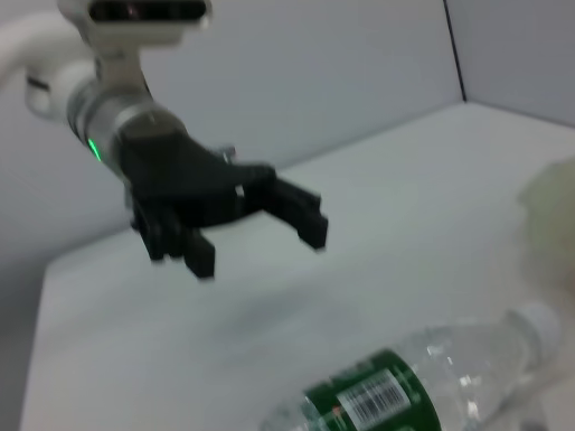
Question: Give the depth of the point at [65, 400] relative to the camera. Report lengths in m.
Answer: 0.544 m

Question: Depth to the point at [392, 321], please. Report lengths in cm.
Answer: 50.8 cm

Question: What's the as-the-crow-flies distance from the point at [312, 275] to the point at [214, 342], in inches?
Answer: 4.4 in

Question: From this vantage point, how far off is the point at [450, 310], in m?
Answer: 0.499 m

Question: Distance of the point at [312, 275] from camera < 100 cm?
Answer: yes

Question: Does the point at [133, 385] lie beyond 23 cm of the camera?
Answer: yes

